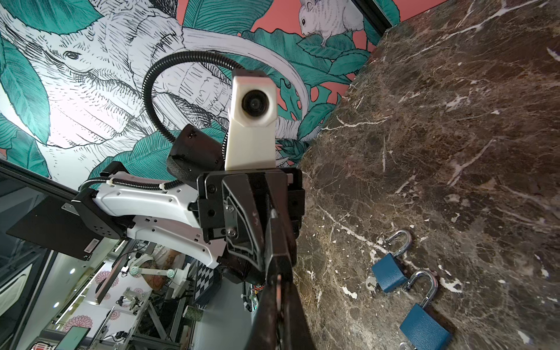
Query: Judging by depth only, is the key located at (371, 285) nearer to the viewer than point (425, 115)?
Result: yes
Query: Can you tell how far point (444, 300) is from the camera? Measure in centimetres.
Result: It's 21.5 centimetres away.
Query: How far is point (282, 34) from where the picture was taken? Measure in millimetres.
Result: About 626 millimetres from the camera.
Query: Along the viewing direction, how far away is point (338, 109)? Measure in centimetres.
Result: Maybe 65.2 centimetres.
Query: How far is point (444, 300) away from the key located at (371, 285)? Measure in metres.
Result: They're about 0.088 metres apart.
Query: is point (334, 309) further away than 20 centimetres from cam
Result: yes
